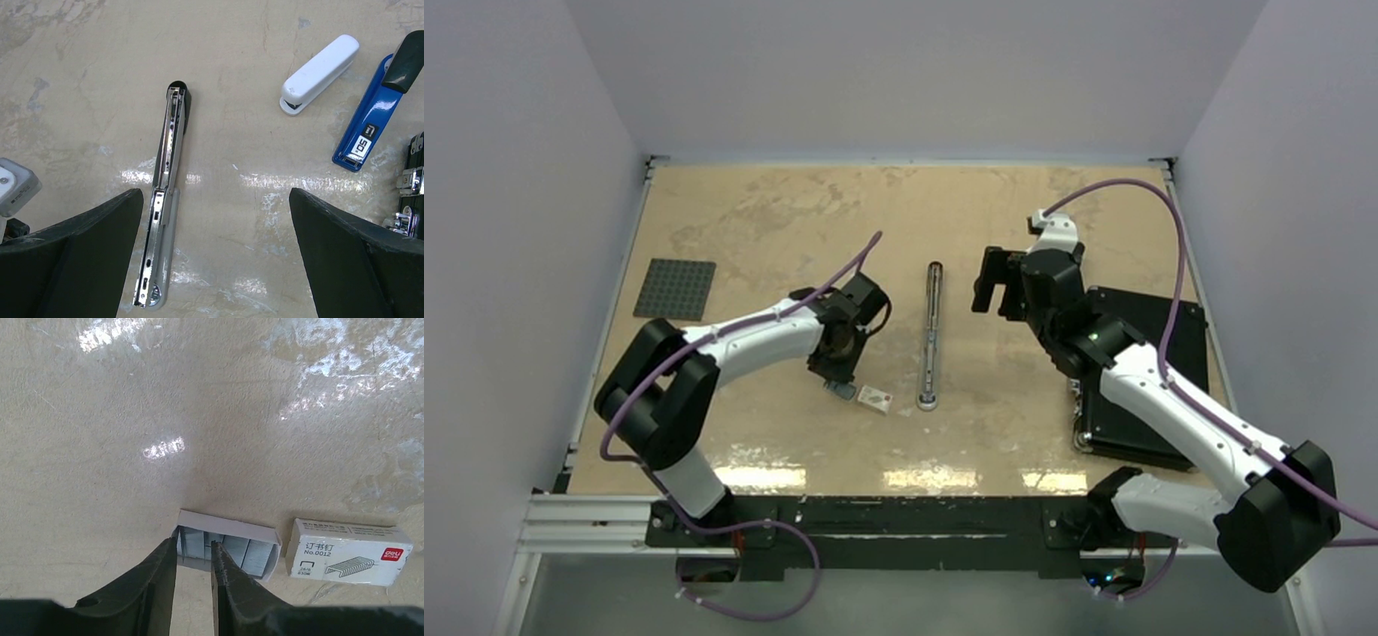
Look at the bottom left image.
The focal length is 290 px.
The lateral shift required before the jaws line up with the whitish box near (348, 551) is 3.0 in right.
